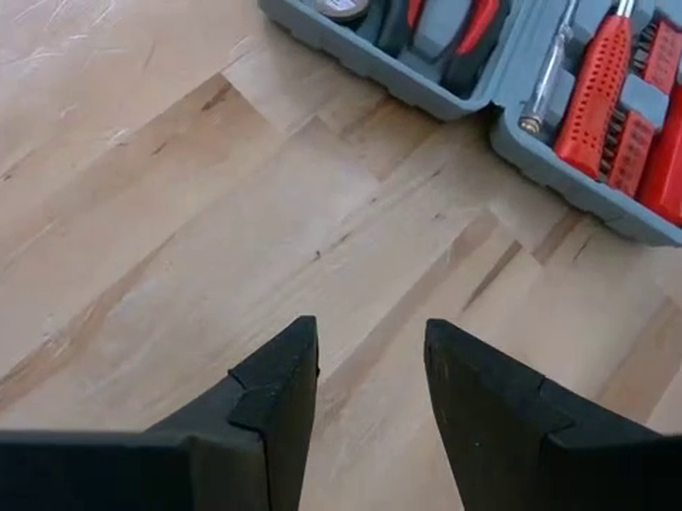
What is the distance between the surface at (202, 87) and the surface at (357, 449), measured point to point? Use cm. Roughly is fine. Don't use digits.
Seventeen centimetres

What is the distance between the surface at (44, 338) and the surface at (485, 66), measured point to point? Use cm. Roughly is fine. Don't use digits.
Twenty-two centimetres

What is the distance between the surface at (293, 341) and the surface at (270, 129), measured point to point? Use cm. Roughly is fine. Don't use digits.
Fourteen centimetres

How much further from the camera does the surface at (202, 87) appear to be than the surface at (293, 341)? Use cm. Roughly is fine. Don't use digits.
Eleven centimetres

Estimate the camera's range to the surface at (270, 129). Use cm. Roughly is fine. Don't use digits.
Twenty-one centimetres

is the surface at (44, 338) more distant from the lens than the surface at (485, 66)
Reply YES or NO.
NO

